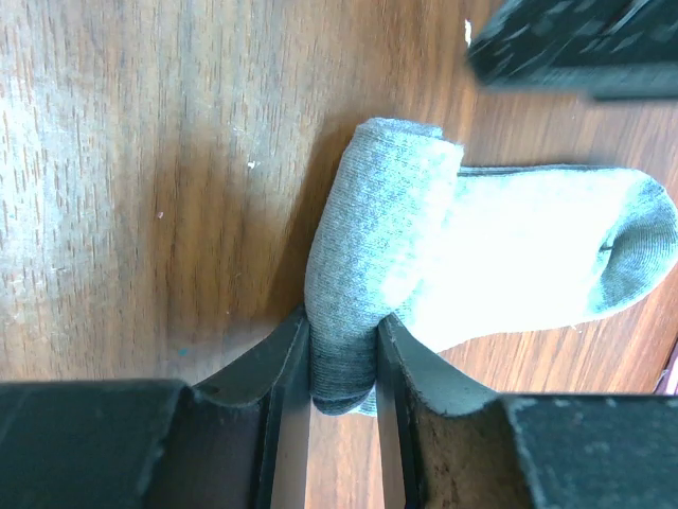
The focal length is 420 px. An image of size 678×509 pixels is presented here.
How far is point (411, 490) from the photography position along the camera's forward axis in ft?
0.225

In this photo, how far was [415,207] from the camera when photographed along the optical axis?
0.376 ft

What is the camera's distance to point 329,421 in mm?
177

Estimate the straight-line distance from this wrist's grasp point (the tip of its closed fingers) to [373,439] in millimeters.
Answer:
79

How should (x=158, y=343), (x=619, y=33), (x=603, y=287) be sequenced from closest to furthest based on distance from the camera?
(x=619, y=33), (x=158, y=343), (x=603, y=287)

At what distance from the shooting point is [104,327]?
0.405 feet

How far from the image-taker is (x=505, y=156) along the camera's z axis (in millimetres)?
171

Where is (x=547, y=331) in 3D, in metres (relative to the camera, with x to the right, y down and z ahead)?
(0.109, 0.038, 0.226)

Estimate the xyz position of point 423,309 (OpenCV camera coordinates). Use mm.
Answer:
(30, 19, 167)

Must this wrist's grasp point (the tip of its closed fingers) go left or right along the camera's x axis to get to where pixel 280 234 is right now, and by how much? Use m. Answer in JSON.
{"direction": "left", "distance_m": 0.021}

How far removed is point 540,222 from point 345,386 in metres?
0.116

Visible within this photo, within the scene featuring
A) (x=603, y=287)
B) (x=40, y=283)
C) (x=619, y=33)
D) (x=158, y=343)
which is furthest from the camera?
(x=603, y=287)

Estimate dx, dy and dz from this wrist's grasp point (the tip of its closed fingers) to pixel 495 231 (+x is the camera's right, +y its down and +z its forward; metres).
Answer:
(0.063, -0.030, 0.024)

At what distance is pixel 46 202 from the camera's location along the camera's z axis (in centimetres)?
10.6

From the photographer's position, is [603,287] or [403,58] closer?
[403,58]

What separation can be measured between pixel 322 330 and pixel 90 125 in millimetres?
82

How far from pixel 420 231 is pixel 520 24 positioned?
56 millimetres

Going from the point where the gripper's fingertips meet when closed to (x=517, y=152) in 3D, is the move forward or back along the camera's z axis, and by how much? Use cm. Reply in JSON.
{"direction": "forward", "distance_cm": 2.3}

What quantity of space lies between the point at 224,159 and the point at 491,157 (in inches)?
4.14

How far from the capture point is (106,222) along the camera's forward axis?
0.375 ft

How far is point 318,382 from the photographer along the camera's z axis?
5.01 inches

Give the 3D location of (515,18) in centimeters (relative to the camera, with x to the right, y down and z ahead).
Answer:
(4.1, -5.9, 10.0)

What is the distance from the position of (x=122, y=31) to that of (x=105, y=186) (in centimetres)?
3.9

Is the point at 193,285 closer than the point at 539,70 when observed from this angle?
No

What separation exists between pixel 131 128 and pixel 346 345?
8.4cm

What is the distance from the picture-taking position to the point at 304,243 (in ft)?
0.471
